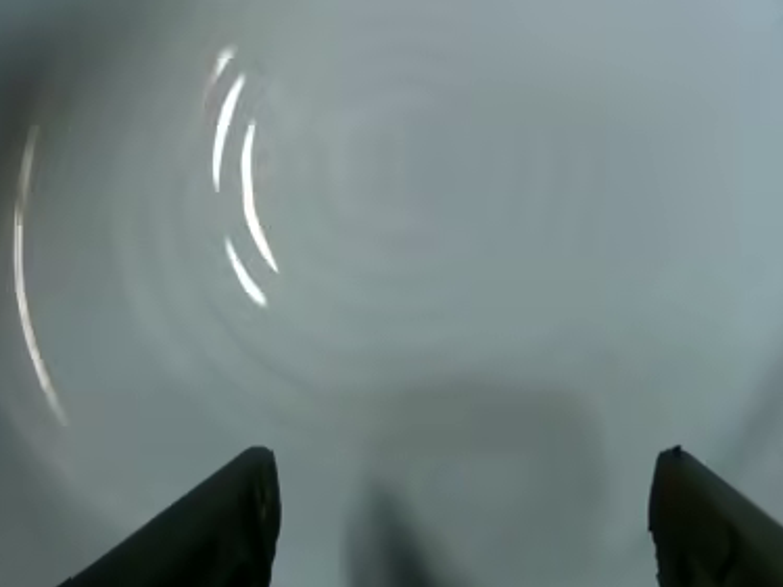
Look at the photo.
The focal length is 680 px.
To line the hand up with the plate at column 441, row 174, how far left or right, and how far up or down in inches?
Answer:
Left by 0.2 in / up by 1.0 in
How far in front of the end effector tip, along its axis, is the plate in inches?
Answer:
2.2 in
